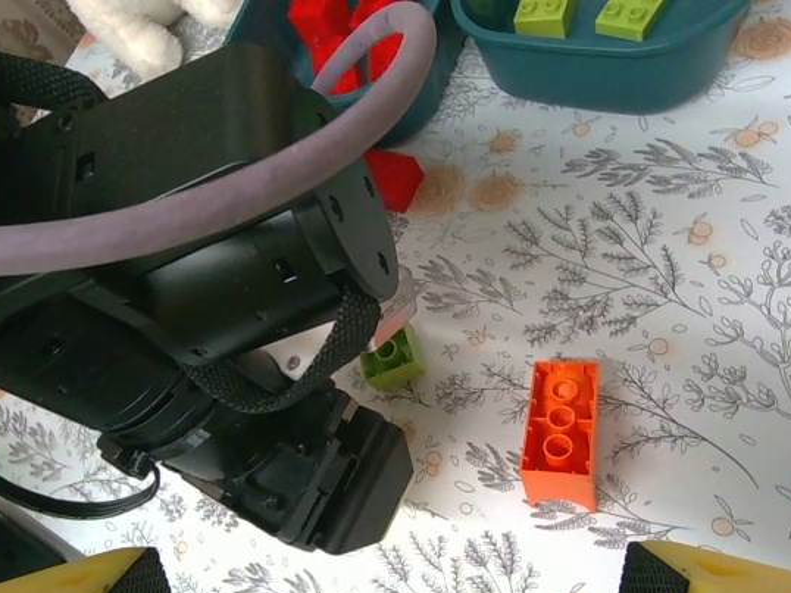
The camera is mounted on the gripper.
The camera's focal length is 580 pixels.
**Question:** teleop here, will the orange lego at (557, 456) fit between the pads at 1.9 in open?
**Answer:** Yes.

**Question:** I'm curious how long the orange lego at (557, 456) is.
**Answer:** About 2.7 in.

**Question:** Could you figure out which of the orange lego at (557, 456) and the green lego at (394, 364) is farther away?
**Answer:** The green lego.

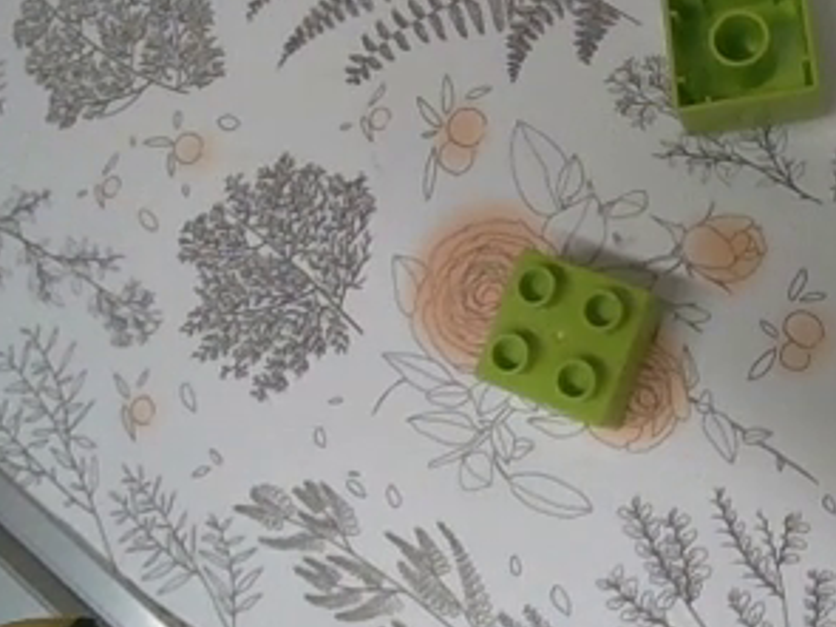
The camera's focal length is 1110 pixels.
**Question:** teleop here, will the green lego at (571, 336) fit between the pads at 0.6 in open?
**Answer:** No.

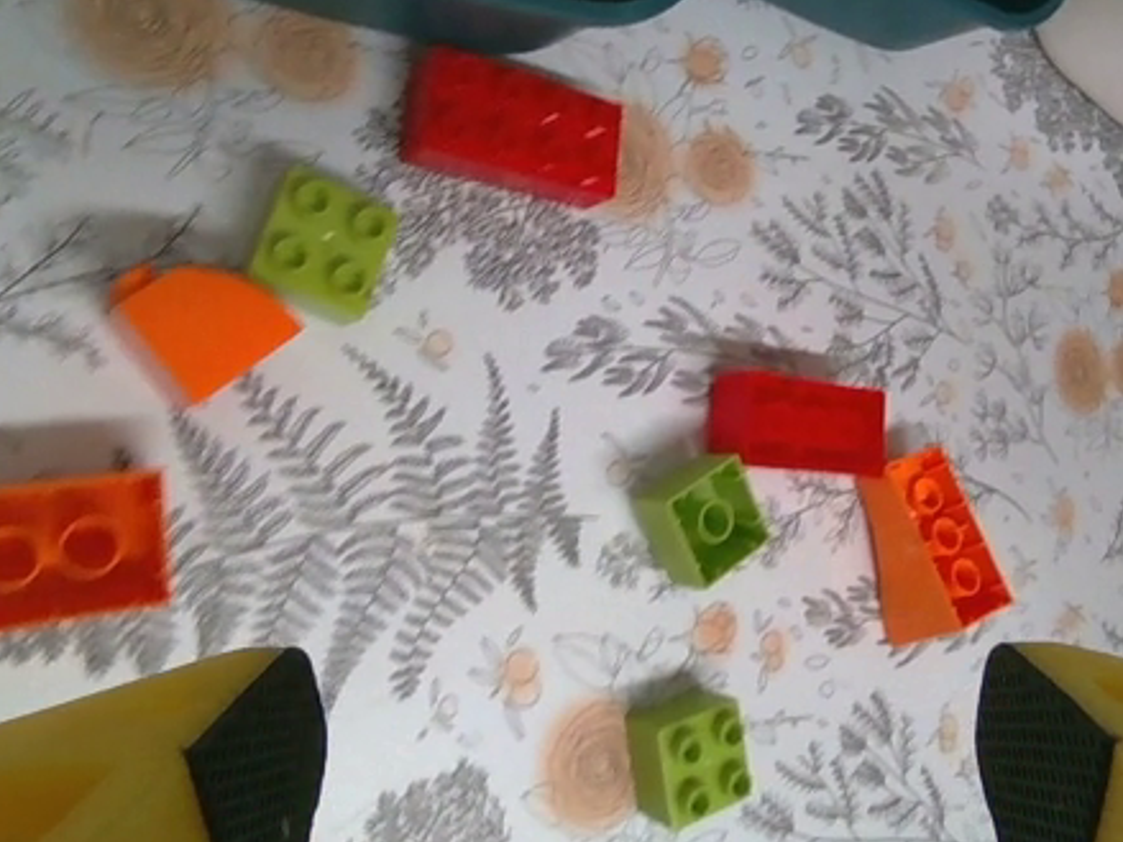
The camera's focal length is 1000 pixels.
**Question:** teleop here, will the green square brick at (328, 234) fit between the pads at 0.7 in open?
**Answer:** No.

